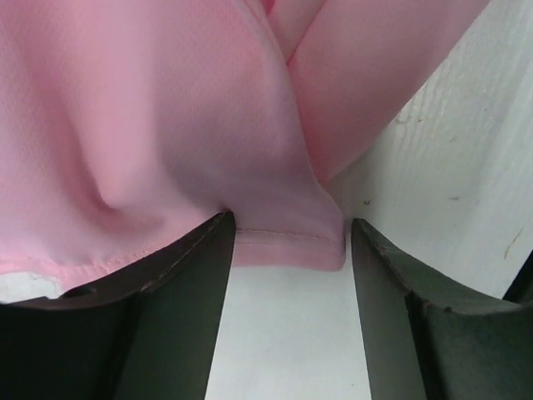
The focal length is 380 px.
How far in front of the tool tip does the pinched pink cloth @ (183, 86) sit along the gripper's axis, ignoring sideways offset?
Approx. 1.0 centimetres.
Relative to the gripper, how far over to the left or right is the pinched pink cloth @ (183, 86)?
3.1 centimetres to the left.
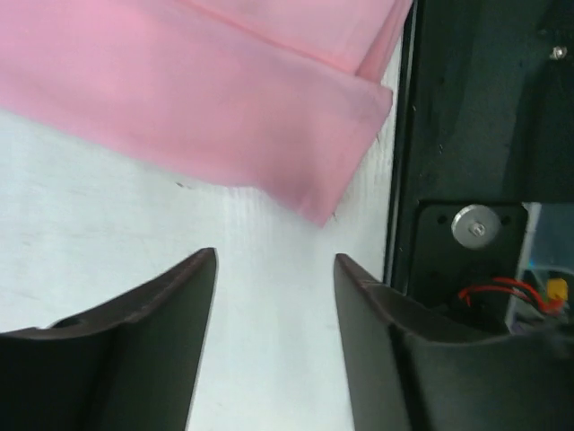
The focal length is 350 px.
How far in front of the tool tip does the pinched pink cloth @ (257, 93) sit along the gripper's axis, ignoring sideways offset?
Approx. 11.7 centimetres.
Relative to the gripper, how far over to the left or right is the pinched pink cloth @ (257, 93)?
1.4 centimetres to the left.
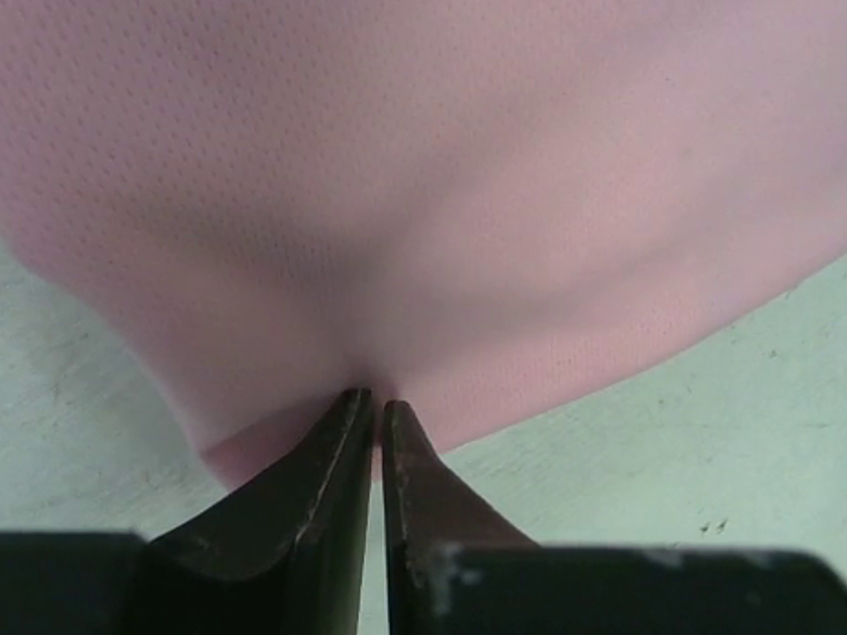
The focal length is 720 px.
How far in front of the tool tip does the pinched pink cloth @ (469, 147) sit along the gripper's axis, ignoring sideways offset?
Approx. 2.7 centimetres.
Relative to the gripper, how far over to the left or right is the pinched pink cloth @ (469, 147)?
1.7 centimetres to the right.
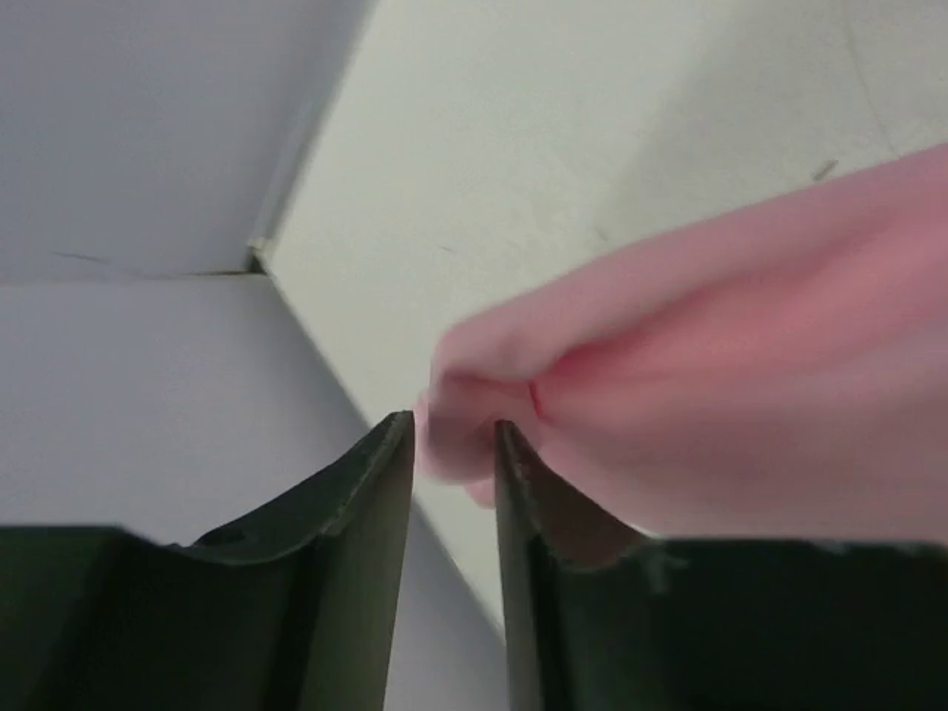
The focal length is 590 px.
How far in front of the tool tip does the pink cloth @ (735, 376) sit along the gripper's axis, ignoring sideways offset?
Approx. 6.9 centimetres.
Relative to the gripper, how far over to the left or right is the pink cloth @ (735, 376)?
11.5 centimetres to the right.
